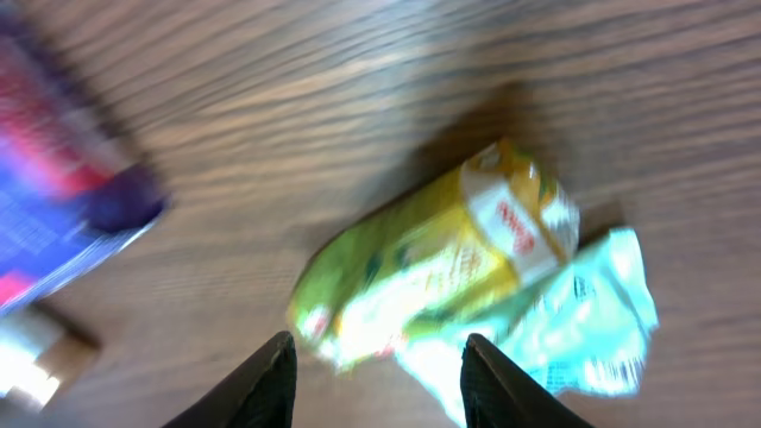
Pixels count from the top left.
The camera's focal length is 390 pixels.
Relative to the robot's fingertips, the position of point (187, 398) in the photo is lower.
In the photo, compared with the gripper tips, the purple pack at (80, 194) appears higher.
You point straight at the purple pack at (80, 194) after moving 14 cm left and 1 cm up.
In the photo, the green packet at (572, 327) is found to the right of the gripper.
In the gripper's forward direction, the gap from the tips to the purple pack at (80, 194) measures 9 cm.
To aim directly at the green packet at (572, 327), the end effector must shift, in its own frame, down.
